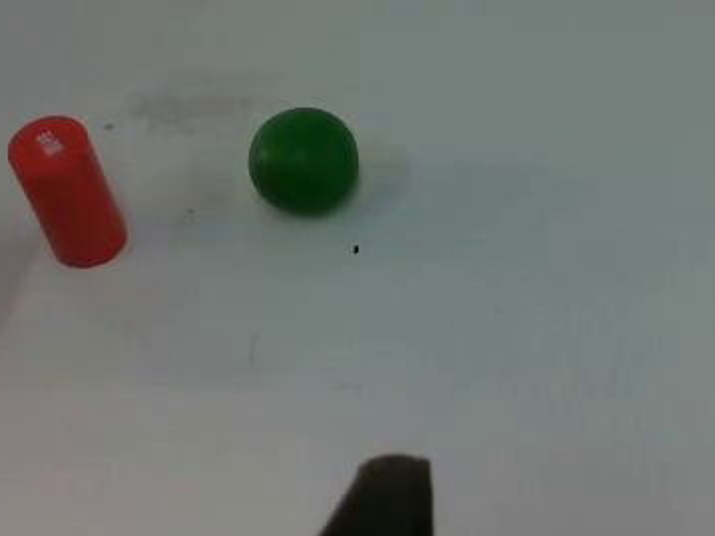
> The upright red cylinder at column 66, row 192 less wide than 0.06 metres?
Yes
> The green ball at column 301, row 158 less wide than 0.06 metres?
Yes
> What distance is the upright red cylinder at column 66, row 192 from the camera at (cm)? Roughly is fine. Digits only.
45
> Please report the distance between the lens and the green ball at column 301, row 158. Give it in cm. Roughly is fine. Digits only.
47
